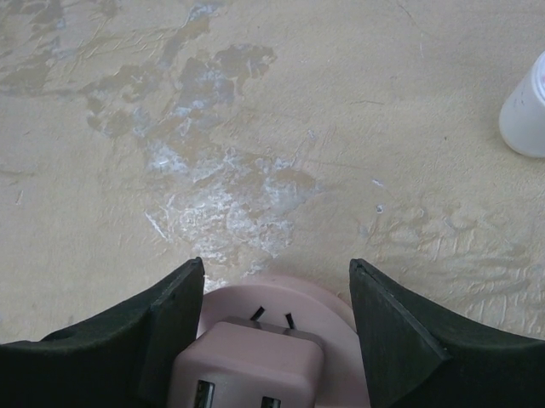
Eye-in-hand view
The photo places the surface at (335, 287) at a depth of 17.7 centimeters.
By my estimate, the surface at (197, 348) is 11.1 centimeters from the camera.
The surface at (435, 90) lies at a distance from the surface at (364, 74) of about 3.8 centimeters.
